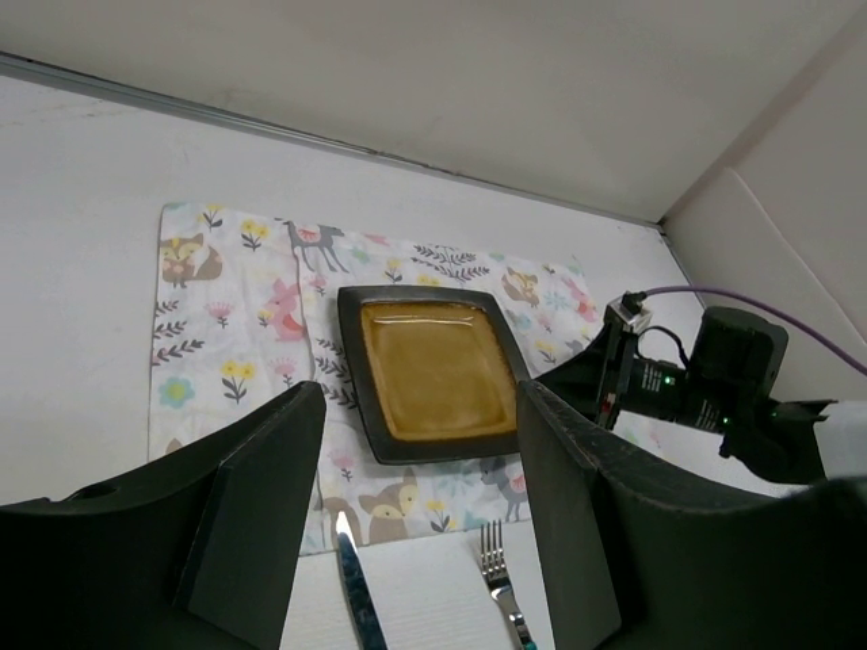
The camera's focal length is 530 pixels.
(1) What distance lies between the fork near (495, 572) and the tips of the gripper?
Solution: My estimate: 36.3 centimeters.
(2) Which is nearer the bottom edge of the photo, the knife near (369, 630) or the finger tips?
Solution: The knife near (369, 630) is closer to the bottom edge than the finger tips.
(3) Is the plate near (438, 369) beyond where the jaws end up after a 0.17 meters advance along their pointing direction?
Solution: yes
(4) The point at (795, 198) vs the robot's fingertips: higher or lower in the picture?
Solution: In the picture, the point at (795, 198) appears higher than the robot's fingertips.
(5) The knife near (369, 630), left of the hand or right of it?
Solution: Pretty sure it's left.
